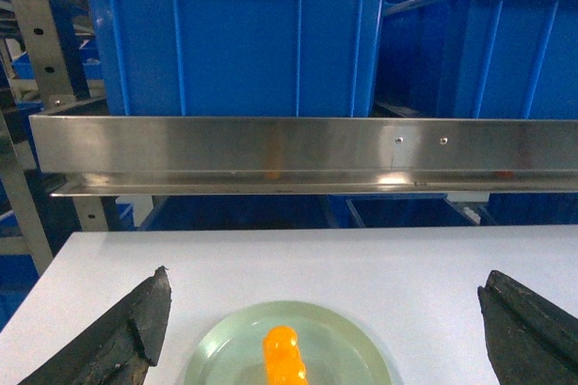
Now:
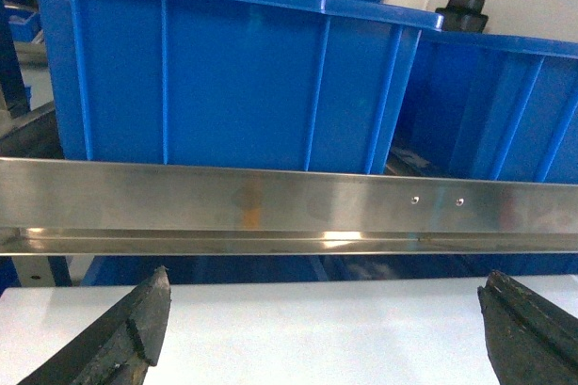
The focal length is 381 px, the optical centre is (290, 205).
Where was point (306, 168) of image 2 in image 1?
[297, 114]
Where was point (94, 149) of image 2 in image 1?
[130, 106]
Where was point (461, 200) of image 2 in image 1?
[445, 139]
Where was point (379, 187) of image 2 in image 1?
[365, 129]
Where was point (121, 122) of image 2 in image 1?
[149, 84]
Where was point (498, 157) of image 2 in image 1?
[477, 97]
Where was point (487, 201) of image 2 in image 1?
[471, 139]
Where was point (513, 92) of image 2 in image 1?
[481, 35]
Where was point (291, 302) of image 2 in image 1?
[301, 243]
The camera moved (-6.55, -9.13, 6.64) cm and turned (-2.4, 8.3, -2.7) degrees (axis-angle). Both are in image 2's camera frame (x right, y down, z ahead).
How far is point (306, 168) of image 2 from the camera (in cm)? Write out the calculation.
In image 1: (297, 114)
Lens distortion: small
With the camera's turn undone = (297, 114) rotated by (2.4, -8.3, 2.7) degrees = (246, 95)
Parallax in y = 95 - 168 = -73 px
Pixels from centre = 95 - 205 = -110 px
Depth = (focal length * move down - pixels from centre * move ahead) / parallax = (381 * (-9.13) - (-110) * 6.64) / (-73) = (-3478.53 - (-730.4)) / (-73) = -2748.13 / (-73) = 37.6 cm
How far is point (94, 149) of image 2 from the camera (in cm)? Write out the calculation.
In image 1: (130, 106)
Lens distortion: small
With the camera's turn undone = (130, 106) rotated by (2.4, -8.3, 2.7) degrees = (64, 71)
Parallax in y = 71 - 149 = -78 px
Pixels from centre = 71 - 205 = -134 px
Depth = (focal length * move down - pixels from centre * move ahead) / parallax = (381 * (-9.13) - (-134) * 6.64) / (-78) = (-3478.53 - (-889.76)) / (-78) = -2588.77 / (-78) = 33.2 cm
